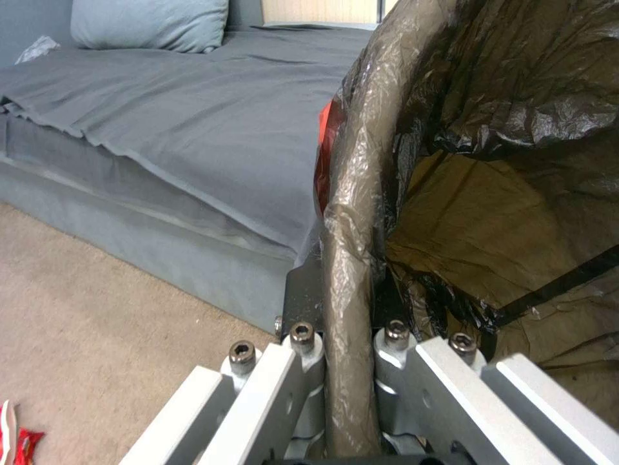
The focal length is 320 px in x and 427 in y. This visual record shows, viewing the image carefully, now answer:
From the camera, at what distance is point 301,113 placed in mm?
536

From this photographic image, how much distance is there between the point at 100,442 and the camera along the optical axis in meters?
0.51

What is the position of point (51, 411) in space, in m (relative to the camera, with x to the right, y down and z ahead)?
(-0.446, 0.228, 0.547)

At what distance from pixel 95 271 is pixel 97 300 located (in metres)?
0.09

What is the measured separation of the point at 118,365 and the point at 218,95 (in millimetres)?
437

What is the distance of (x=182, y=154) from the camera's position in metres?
0.47

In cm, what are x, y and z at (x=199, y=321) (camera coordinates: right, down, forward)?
(-22.3, 13.2, 65.4)

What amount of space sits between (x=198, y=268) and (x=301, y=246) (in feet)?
0.98

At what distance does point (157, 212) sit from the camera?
0.55 metres

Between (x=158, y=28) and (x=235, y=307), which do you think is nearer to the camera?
(x=235, y=307)

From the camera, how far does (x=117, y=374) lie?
589 millimetres

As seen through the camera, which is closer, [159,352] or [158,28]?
[159,352]

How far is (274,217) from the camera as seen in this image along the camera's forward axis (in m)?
0.43

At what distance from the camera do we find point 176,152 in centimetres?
47.8

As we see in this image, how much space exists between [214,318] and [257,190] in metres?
0.32

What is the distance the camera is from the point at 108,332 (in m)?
0.65

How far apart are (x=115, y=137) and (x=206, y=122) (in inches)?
6.09

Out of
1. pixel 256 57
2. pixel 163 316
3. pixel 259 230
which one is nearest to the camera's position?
pixel 259 230

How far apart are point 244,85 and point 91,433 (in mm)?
548

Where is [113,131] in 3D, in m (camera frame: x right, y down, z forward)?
(-0.336, -0.138, 0.544)

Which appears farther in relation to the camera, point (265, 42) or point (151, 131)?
point (265, 42)

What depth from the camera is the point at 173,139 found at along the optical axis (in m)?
0.50

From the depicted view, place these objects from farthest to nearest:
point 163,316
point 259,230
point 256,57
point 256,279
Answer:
point 256,57 > point 163,316 > point 256,279 > point 259,230
